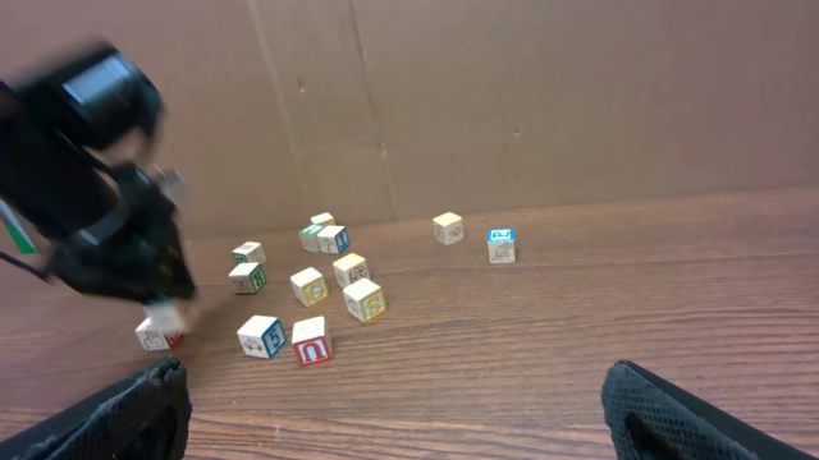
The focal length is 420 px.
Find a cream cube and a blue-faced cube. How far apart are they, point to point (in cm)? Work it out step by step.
Cream cube: pixel (311, 291), depth ≈ 47.7 cm
Blue-faced cube: pixel (499, 235), depth ≈ 48.3 cm
Gap across the image ≈ 22.7 cm
Depth gap = 48.3 − 47.7 = 0.6 cm
Distance = √(gap across the image² + depth gap²) = √(22.7² + 0.6²) = 22.7 cm
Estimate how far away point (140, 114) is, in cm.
30.4
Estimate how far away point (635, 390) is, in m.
0.083
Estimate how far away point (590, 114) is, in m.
0.541
